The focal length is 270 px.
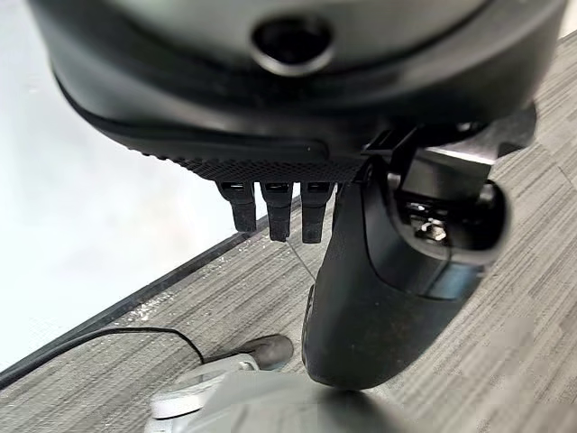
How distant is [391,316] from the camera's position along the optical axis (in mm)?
71

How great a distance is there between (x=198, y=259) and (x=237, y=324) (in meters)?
0.15

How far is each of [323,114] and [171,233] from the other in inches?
19.17

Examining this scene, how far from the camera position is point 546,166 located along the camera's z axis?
0.94 m

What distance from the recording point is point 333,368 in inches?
3.76

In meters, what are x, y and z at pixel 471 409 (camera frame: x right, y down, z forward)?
(0.385, 0.415, 0.627)

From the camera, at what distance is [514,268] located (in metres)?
0.77

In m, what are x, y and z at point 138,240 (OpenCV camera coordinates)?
(-0.270, 0.021, 0.456)

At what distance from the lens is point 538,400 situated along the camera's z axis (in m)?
0.69

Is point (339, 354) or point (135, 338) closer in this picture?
point (339, 354)

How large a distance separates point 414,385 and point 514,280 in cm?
42.7

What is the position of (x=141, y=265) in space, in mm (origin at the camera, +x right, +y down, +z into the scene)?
(-280, 66, 481)

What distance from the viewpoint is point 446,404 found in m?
0.61

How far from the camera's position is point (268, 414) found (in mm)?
162

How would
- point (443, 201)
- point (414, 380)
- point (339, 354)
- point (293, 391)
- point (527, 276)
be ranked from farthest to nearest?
point (527, 276) > point (414, 380) > point (293, 391) > point (339, 354) > point (443, 201)

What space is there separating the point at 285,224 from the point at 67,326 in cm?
51.2

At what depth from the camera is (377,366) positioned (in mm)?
86

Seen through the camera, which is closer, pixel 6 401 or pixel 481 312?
pixel 6 401

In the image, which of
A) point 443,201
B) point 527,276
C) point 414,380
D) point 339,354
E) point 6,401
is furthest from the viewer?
point 527,276

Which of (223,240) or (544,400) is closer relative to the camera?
(223,240)

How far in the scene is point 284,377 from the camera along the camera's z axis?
0.19m

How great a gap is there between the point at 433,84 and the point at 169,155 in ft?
0.19

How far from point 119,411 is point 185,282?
0.23m
